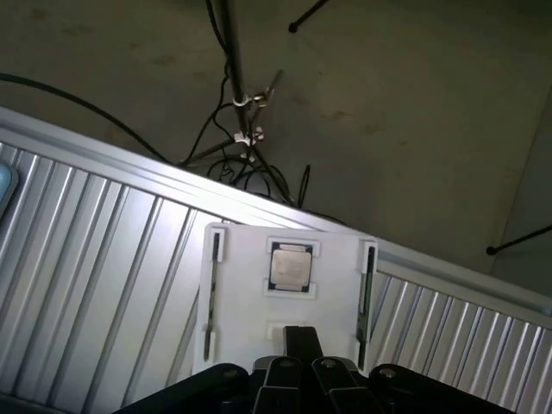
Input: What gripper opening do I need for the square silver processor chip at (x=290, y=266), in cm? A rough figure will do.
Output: Just about 4 cm.
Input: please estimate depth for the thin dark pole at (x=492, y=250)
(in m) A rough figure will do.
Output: About 1.30 m.
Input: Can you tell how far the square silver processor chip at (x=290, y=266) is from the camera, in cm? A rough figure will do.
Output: Roughly 37 cm.
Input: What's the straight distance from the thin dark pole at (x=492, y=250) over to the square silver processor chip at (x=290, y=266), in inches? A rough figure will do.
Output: I'd say 49 in.
